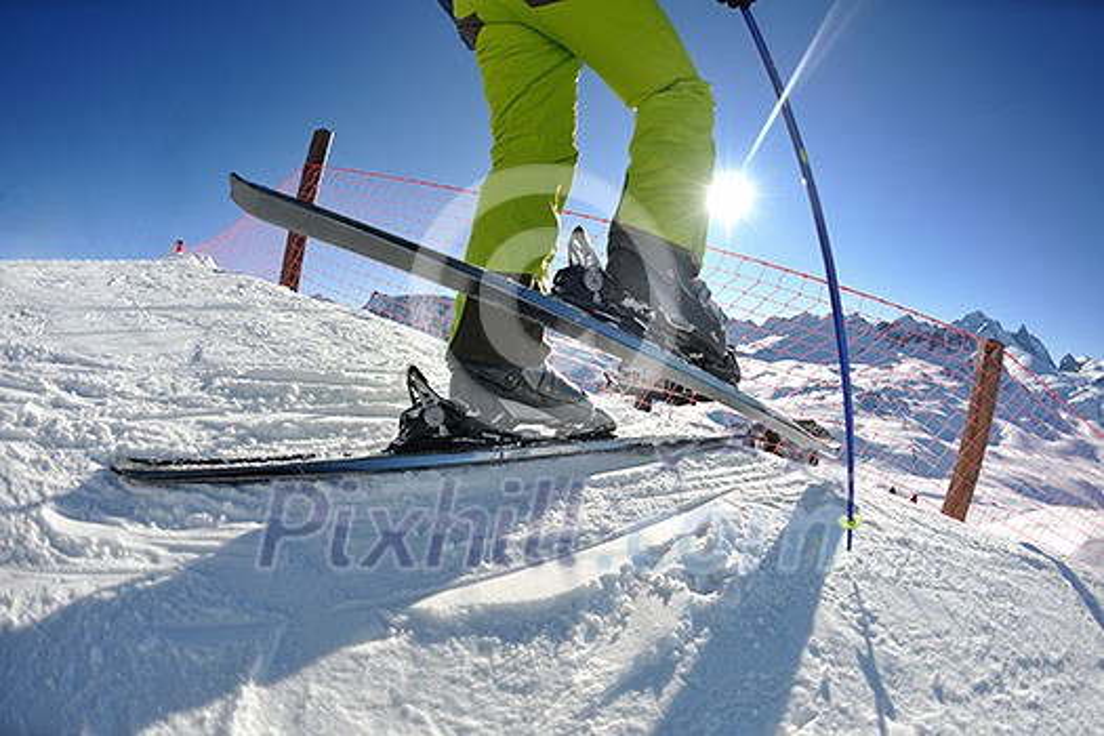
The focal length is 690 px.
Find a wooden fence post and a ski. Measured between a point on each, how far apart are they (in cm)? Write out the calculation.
Wooden fence post: at (976, 432), depth ≈ 390.3 cm
Ski: at (398, 461), depth ≈ 144.9 cm
Difference across the image ≈ 274.0 cm
Depth difference = 390.3 - 144.9 = 245.4 cm
Distance = sqrt(difference across the image^2 + depth difference^2) = sqrt(274.0^2 + 245.4^2) = 367.8 cm
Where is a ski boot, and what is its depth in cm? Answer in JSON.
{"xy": [650, 297], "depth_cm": 152.4}
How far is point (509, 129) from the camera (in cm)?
158.9
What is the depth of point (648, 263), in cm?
151.8
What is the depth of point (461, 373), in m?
1.57
